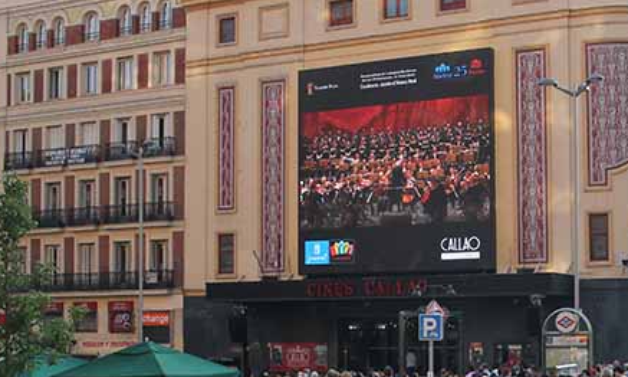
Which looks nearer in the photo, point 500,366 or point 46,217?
point 500,366

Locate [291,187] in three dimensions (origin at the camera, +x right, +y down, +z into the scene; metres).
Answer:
(-0.88, -0.03, 50.78)

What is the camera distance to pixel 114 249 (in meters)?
58.7

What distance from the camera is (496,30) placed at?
154 feet

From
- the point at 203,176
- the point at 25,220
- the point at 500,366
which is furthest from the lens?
the point at 203,176

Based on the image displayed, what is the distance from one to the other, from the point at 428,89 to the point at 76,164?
65.1 ft

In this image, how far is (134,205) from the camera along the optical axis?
58497 mm

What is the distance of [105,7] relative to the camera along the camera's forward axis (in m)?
60.5

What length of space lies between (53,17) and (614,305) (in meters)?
31.9

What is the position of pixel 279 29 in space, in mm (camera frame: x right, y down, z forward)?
(-1368, -6434, 52358)

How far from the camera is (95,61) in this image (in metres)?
60.7

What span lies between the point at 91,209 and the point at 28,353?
42.4m

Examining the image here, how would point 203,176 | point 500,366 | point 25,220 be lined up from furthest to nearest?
point 203,176, point 500,366, point 25,220

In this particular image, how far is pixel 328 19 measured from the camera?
51148mm

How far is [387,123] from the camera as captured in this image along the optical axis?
4818 centimetres

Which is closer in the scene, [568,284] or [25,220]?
[25,220]

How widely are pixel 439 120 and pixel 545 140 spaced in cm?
415

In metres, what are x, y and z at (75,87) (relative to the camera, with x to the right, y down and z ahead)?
(-11.07, -4.73, 61.41)

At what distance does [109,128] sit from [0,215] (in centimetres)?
4217

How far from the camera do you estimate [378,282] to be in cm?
4708

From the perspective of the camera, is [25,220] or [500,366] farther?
[500,366]

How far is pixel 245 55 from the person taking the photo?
52.9m

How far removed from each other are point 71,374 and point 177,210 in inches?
1406
